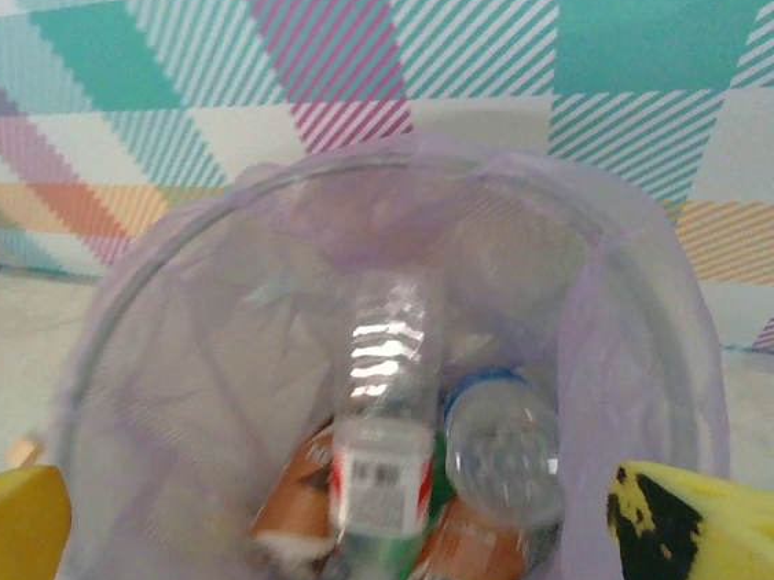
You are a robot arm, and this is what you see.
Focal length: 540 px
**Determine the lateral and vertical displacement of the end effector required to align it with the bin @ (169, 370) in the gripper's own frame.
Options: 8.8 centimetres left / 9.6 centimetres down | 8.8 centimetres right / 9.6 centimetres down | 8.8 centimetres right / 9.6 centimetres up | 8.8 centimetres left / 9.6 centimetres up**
8.8 centimetres left / 9.6 centimetres down

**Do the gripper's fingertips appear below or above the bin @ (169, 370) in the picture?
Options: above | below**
below

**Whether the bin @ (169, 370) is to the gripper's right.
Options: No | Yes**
No

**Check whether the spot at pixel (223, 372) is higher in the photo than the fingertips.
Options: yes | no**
yes

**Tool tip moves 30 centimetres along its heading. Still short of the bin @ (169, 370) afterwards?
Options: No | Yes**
No

